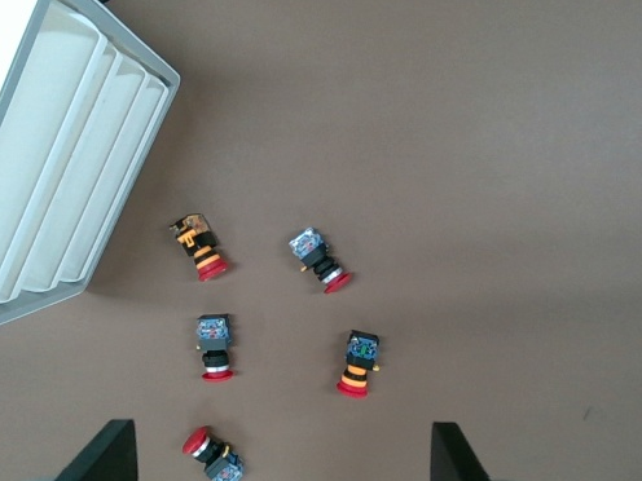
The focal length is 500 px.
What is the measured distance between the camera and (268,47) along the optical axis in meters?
0.593

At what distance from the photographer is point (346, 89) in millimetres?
597

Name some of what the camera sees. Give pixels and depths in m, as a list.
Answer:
- red-capped push button (214,455): 0.616 m

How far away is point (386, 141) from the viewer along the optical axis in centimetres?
60.3

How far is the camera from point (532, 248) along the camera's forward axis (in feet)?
2.014

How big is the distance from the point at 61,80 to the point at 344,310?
390mm

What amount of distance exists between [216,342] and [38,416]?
26.4 centimetres

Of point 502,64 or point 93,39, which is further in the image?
point 502,64

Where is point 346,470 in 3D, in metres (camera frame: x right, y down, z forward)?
(0.032, 0.296, 0.634)

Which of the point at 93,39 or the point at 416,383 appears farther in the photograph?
the point at 416,383

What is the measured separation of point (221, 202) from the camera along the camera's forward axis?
1.990 feet

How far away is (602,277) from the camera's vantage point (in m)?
0.617

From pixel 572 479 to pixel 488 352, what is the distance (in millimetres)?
207

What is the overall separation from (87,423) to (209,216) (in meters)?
0.311

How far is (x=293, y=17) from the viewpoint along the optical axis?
1.938ft

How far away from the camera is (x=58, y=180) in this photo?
438 mm

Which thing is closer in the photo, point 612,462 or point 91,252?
point 91,252

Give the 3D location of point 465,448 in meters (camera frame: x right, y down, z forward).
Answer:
(0.038, 0.055, 0.131)
